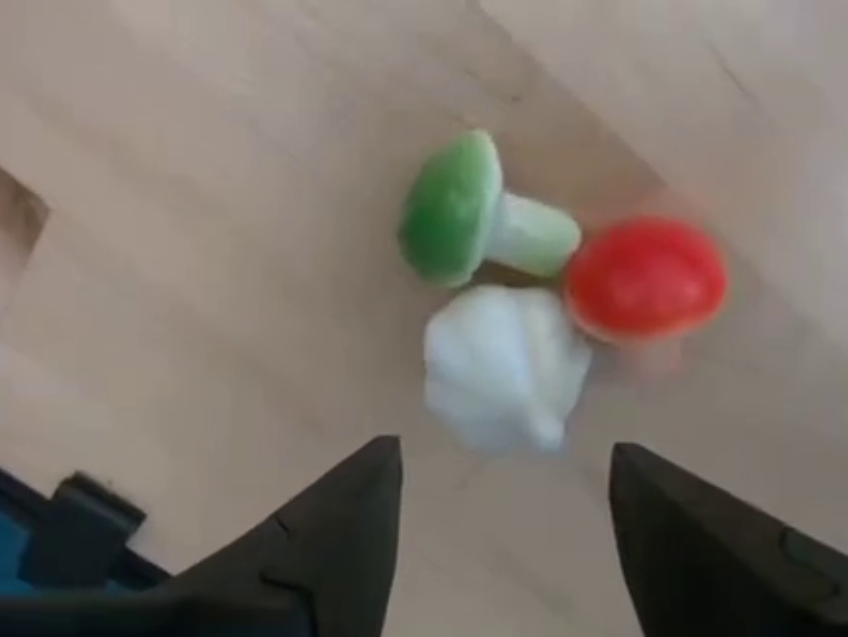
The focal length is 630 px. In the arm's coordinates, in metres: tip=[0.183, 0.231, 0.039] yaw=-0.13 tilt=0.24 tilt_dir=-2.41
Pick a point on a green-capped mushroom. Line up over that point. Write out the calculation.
Green-capped mushroom: at (479, 215)
Spot straight below the gripper: (518, 412)
Error right in the image ≈ -0.010 m
Error up in the image ≈ 0.035 m
Image right, in the arm's axes = (cos(yaw), sin(yaw)) = (cos(-0.13), sin(-0.13)) = (0.992, -0.130)
Image up, in the arm's axes = (-sin(yaw), cos(yaw)) = (0.130, 0.992)
Move = error right * image right + error up * image up = -0.010 * (0.992, -0.130) + 0.035 * (0.130, 0.992) = (-0.005, 0.036) m
Goal = tip + move = (0.183, 0.231) + (-0.005, 0.036) = (0.178, 0.267) m
Length of the move = sqrt((-0.005)^2 + 0.036^2) = 0.036 m
Lined up before the move (within 0.02 m)? 0.036 >= 0.02, so no
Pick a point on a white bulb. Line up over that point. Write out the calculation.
White bulb: at (501, 366)
Spot straight below the gripper: (518, 412)
Error right in the image ≈ -0.004 m
Error up in the image ≈ 0.009 m
Image right, in the arm's axes = (cos(yaw), sin(yaw)) = (cos(-0.13), sin(-0.13)) = (0.992, -0.130)
Image up, in the arm's axes = (-sin(yaw), cos(yaw)) = (0.130, 0.992)
Move = error right * image right + error up * image up = -0.004 * (0.992, -0.130) + 0.009 * (0.130, 0.992) = (-0.003, 0.009) m
Goal = tip + move = (0.183, 0.231) + (-0.003, 0.009) = (0.180, 0.240) m
Length of the move = sqrt((-0.003)^2 + 0.009^2) = 0.009 m
Lined up before the move (within 0.02 m)? 0.009 < 0.02, so yes
